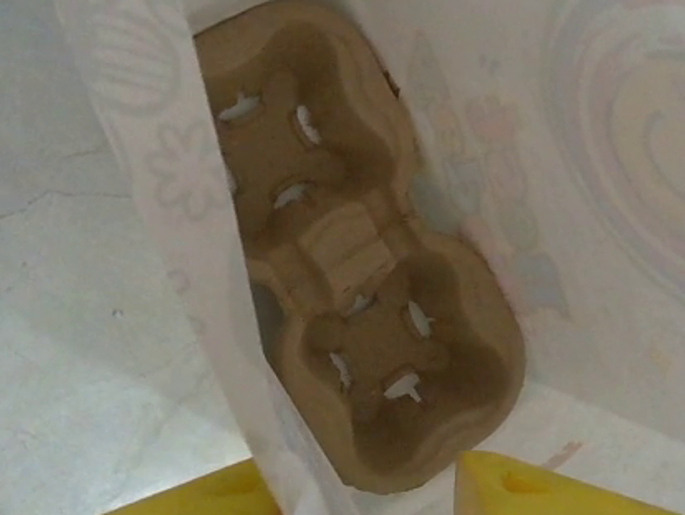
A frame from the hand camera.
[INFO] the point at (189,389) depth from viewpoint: 31 cm
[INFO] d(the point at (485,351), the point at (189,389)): 14 cm
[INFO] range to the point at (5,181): 28 cm
